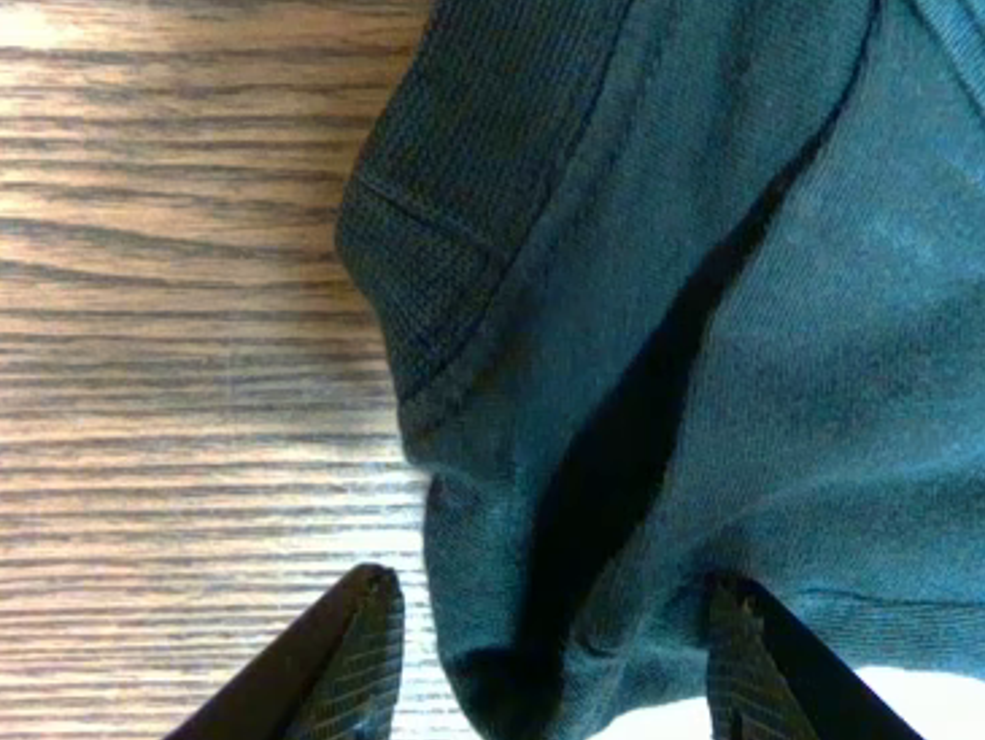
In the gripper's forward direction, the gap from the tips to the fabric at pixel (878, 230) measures 0.9 in.
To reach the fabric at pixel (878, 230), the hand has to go right.
